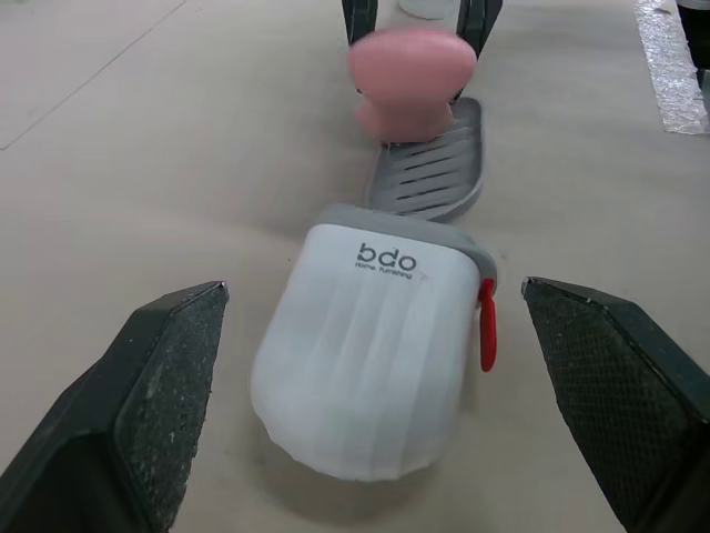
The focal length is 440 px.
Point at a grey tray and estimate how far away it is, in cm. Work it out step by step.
Pixel: (425, 180)
Edges: (381, 156), (482, 160)
Apparent size = √((482 - 381)² + (160 - 156)²) = 101 px
Physical size ≈ 5.0 cm
Distance from the camera = focal length × physical size / apparent size = 440 × 5.0 / 101 = 21.8 cm
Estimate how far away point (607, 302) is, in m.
0.076
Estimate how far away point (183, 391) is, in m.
0.074
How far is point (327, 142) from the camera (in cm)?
23.7
